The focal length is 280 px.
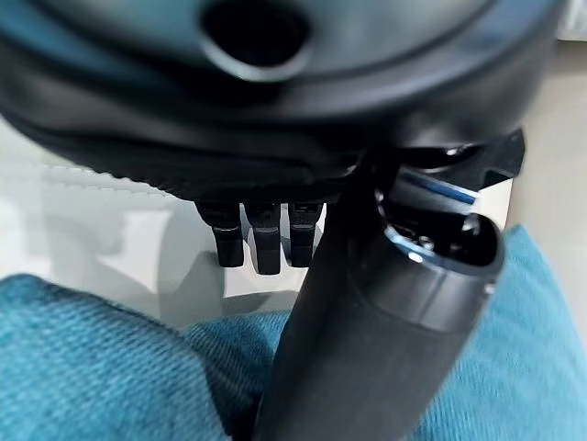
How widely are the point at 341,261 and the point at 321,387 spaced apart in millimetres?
34

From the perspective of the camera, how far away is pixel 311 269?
0.258 ft

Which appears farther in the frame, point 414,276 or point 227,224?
point 227,224

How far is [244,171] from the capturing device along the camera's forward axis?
2.42 inches

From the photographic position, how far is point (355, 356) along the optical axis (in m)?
0.07

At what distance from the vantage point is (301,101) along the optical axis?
0.05m

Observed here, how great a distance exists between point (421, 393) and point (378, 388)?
0.036 feet

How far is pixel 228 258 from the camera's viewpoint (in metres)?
0.16

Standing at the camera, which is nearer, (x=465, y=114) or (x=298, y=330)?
(x=465, y=114)

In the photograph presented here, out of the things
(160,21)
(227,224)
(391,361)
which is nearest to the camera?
(160,21)

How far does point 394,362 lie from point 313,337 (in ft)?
0.07

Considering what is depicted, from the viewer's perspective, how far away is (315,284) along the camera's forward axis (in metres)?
0.07

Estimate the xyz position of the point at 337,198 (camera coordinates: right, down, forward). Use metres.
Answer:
(0.009, -0.009, 0.078)

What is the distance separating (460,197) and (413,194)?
1.2cm

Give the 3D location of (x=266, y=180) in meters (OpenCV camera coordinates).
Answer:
(-0.010, -0.012, 0.067)

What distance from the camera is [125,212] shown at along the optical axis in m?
0.16

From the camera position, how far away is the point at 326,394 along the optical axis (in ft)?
0.23

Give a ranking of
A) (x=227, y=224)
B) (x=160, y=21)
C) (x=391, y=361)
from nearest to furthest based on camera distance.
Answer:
(x=160, y=21) → (x=391, y=361) → (x=227, y=224)

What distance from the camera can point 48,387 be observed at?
0.07 meters

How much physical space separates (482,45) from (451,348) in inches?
2.35

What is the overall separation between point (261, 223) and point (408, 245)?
95mm

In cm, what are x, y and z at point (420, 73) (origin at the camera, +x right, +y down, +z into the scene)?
(1.9, -2.7, 4.7)
